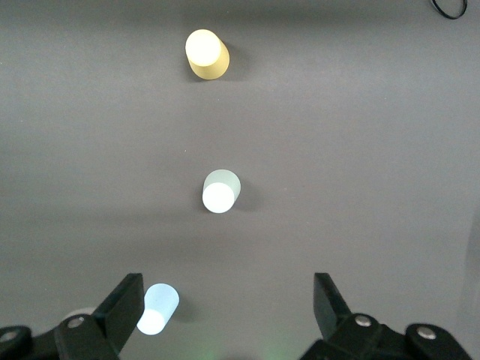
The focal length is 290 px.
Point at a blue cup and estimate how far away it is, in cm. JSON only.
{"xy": [158, 310], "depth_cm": 56.9}
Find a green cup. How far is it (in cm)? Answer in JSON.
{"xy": [221, 191], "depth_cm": 49.8}
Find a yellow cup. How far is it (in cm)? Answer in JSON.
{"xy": [205, 54], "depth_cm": 46.4}
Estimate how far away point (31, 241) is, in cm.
62.5
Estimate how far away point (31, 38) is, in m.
0.54
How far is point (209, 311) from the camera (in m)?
0.65
